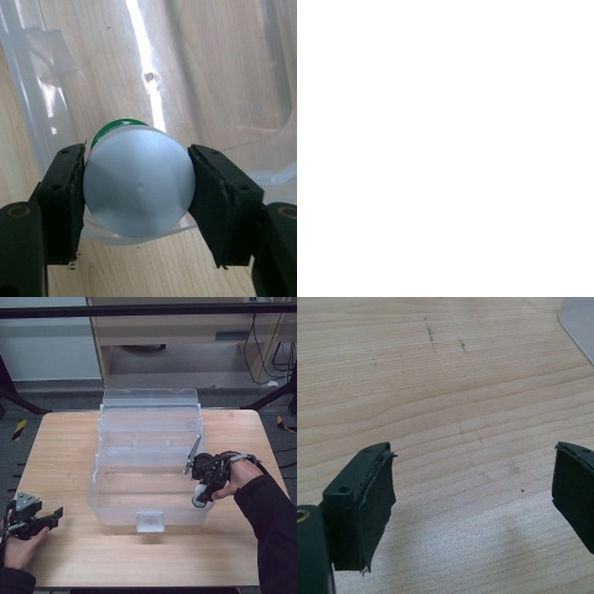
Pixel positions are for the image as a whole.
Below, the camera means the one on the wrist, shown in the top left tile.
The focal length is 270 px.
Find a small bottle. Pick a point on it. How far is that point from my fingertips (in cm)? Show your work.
Where the fingertips would meet: pixel (134, 163), depth ≈ 11.2 cm
Small bottle: pixel (139, 185), depth ≈ 8.9 cm
Forward = object depth - fingertip depth = 8.9 - 11.2 = -2.3 cm
Right of the fingertips ≈ 0.0 cm
Down from the fingertips ≈ 0.6 cm
Straight-line distance = √(forward² + right² + down²) = √((-2.3)² + 0.0² + 0.6²) = 2.4 cm
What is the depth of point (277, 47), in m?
0.212
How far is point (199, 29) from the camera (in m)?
0.208
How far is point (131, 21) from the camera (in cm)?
20.6
